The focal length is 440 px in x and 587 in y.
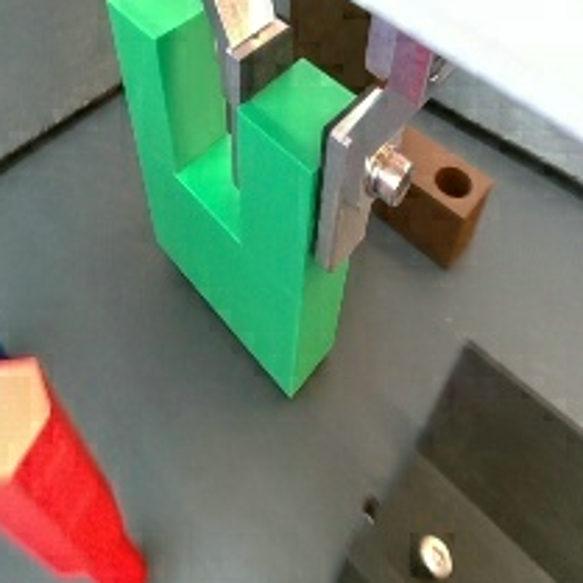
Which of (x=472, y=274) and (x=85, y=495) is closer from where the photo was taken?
(x=85, y=495)

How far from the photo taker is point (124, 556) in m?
0.138

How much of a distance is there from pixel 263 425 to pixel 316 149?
0.103 metres

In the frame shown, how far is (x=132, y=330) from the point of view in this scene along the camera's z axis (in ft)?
0.718

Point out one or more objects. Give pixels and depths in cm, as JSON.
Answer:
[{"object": "red peg", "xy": [37, 478], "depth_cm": 8.8}]

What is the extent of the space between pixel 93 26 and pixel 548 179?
0.318m

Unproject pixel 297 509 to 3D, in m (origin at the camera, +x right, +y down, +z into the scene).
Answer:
(0.002, 0.067, 0.179)

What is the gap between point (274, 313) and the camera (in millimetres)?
178

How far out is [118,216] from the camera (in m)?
0.258

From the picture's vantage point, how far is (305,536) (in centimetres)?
17.4

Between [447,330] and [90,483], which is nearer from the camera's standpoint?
[90,483]

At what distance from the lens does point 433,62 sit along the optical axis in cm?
10.2

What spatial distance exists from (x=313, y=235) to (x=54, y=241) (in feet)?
0.587

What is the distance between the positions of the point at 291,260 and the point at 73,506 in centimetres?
8.6

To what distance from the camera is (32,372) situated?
0.091 meters

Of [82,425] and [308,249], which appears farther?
[82,425]

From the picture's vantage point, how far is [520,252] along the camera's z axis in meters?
0.251

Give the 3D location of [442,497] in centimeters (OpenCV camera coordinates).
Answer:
(6.0, 6.2, 17.7)
